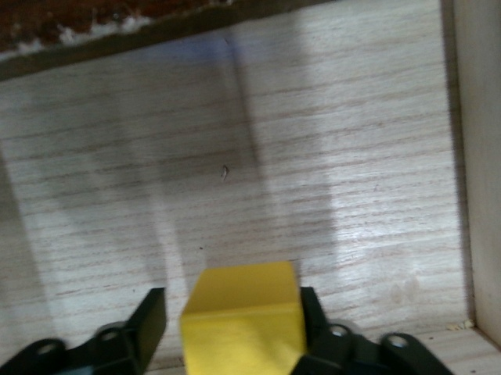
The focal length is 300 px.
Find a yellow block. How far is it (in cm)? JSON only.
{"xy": [243, 322], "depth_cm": 11.7}
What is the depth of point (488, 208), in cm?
14.0
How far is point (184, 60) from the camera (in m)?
0.148
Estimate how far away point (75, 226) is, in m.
0.165
